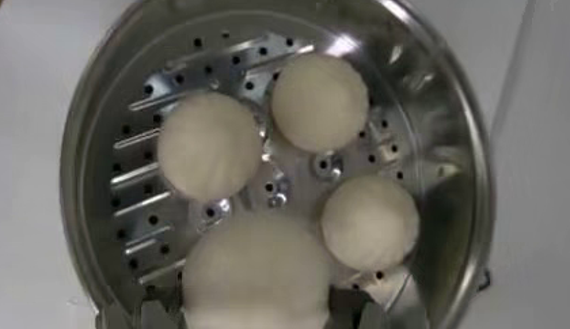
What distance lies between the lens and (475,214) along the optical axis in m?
0.328

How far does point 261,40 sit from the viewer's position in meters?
0.367

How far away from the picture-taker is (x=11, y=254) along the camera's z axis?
40.2 centimetres

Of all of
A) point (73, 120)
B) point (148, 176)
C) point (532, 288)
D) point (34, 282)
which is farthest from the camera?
point (532, 288)

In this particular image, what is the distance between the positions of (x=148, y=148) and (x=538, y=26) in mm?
581

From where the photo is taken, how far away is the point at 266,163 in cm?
34.9

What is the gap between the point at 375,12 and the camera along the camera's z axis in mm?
338

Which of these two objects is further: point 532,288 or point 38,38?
point 532,288

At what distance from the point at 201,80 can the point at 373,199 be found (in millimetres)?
158

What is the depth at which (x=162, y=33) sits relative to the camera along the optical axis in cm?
33.2

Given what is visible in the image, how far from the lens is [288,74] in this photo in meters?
0.338

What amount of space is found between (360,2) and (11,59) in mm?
345

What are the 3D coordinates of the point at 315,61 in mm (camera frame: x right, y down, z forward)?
(21, -75, 335)

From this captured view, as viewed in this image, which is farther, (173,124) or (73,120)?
(173,124)

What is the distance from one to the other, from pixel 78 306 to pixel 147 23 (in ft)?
0.943

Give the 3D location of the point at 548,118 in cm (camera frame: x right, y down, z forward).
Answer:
(33.7, -5.7, 61.6)

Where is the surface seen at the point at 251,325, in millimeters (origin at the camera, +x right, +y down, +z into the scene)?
(-18, 83, 224)

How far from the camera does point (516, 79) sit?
644mm

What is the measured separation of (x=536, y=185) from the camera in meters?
0.589

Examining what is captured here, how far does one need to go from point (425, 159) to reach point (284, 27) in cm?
15.6

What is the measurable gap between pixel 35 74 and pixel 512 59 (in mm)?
608

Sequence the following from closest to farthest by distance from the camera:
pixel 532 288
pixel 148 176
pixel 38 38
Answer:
pixel 148 176 → pixel 38 38 → pixel 532 288
